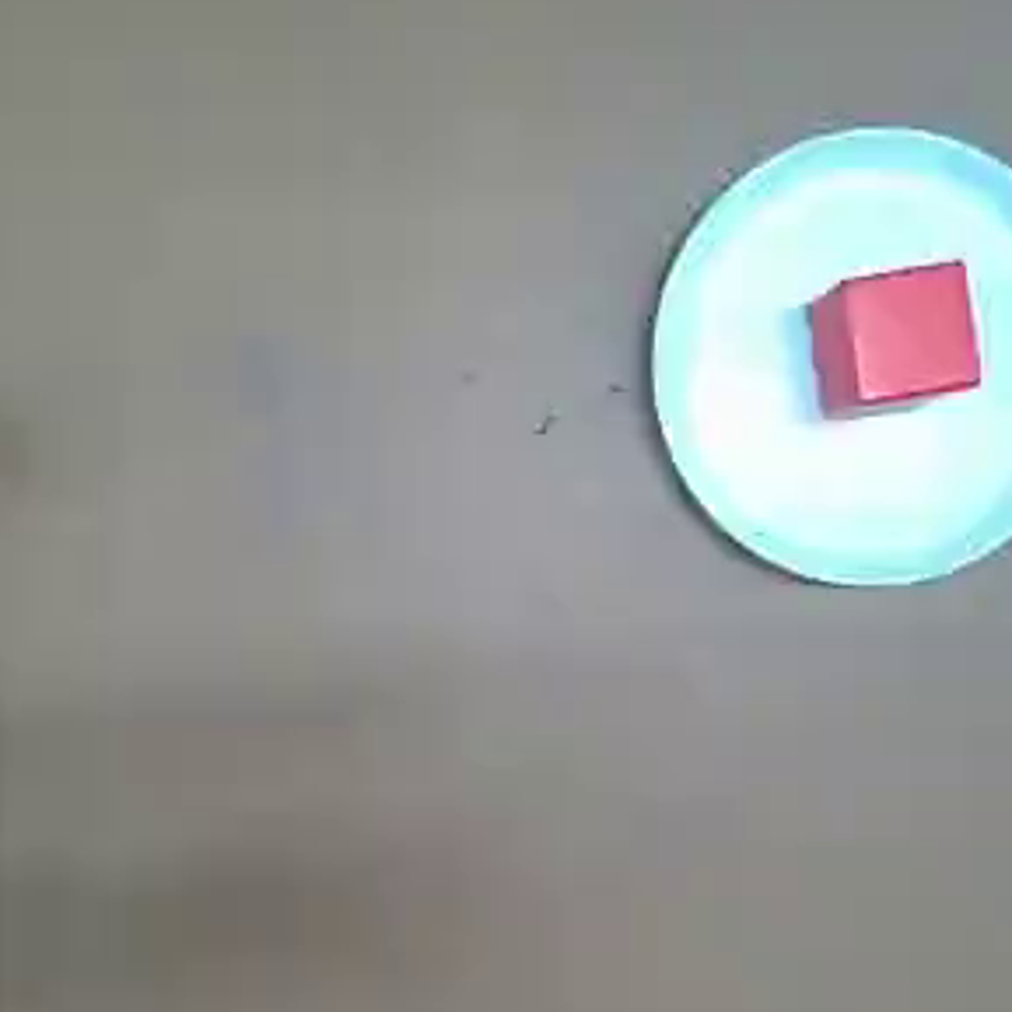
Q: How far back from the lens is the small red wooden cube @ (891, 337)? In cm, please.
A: 52.0
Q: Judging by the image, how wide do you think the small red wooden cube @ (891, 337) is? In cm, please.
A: 5.9
